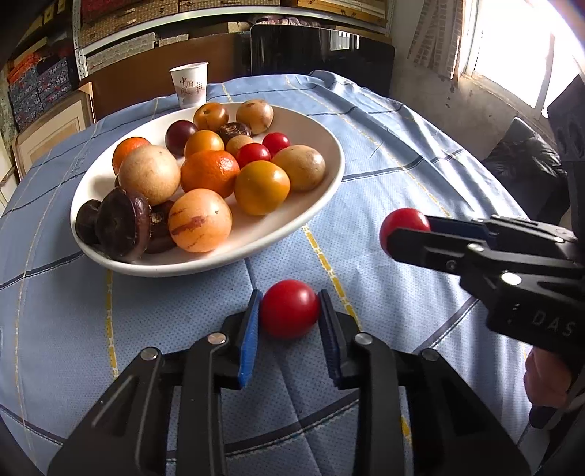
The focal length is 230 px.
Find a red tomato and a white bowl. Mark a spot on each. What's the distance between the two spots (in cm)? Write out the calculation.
Red tomato: pixel (289, 306), depth ≈ 10.3 cm
White bowl: pixel (291, 123), depth ≈ 23.4 cm
Difference across the image ≈ 16.6 cm
Depth difference = 23.4 - 10.3 = 13.1 cm
Straight-line distance = √(difference across the image² + depth difference²) = √(16.6² + 13.1²) = 21.1 cm
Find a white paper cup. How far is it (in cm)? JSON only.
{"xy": [189, 78], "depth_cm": 28.6}
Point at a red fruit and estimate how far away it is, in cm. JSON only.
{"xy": [275, 141], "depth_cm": 19.7}
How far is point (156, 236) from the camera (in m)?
0.123
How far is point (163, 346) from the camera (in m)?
0.108
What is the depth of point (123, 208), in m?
0.094
